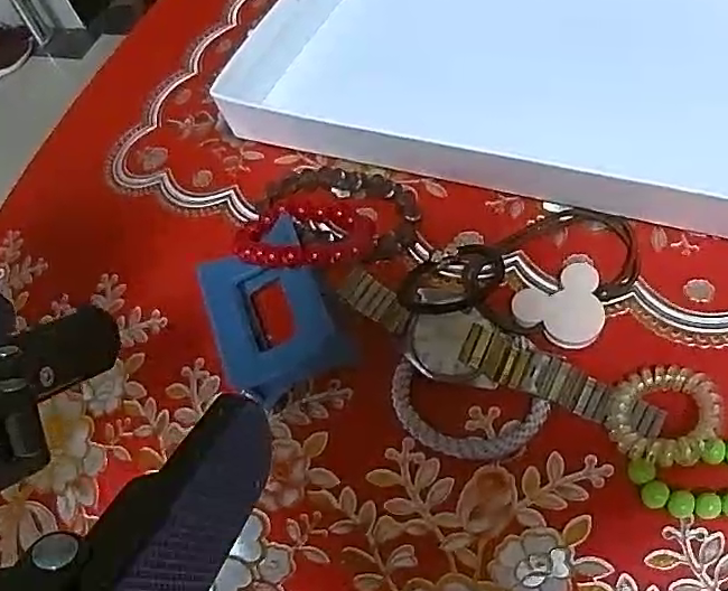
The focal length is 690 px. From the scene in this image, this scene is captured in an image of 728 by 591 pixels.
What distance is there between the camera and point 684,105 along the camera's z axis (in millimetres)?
286

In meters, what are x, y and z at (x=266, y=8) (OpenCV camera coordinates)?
(-0.072, -0.184, 0.428)

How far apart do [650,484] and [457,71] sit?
0.225m

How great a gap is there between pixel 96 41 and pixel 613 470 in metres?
2.180

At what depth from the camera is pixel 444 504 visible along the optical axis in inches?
9.42

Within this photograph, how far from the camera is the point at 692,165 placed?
0.885ft

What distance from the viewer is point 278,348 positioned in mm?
265

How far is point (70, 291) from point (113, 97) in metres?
0.149

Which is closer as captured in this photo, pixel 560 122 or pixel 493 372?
pixel 493 372

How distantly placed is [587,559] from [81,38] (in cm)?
226.8

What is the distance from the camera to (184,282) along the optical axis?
32.7 centimetres

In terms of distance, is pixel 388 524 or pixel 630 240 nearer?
pixel 388 524

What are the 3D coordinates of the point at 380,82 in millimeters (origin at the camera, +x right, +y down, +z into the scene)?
(6, -111, 351)

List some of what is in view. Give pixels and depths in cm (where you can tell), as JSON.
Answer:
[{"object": "metal watch", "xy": [484, 347], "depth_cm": 24.1}, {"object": "clear coil hair tie", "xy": [663, 409]}]

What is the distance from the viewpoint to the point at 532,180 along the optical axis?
27.7 cm

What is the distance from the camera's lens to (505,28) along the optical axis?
0.345 m

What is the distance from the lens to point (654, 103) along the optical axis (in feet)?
0.957
